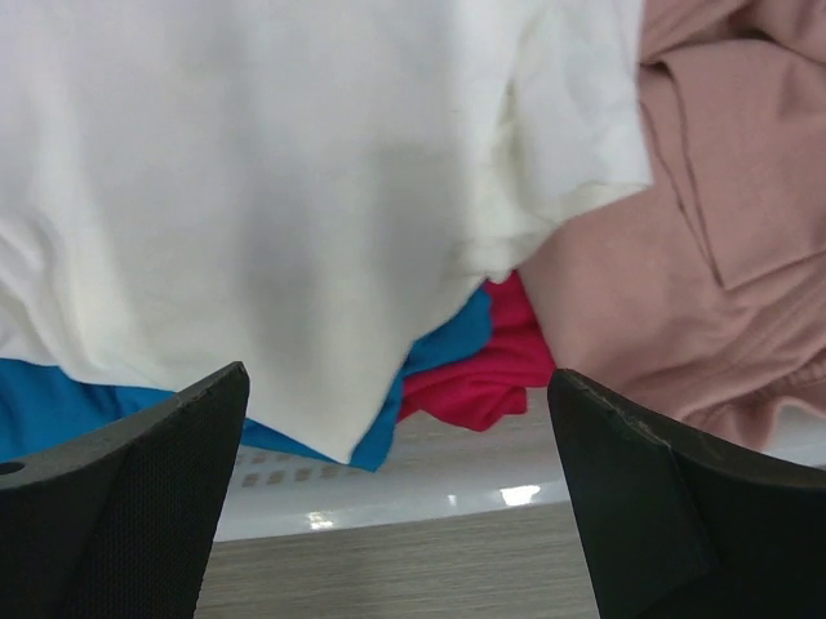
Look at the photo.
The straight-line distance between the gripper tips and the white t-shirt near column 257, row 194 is 2.8 inches.
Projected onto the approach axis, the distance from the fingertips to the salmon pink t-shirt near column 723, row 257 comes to 1.7 inches.
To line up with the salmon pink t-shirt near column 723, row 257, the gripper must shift right.
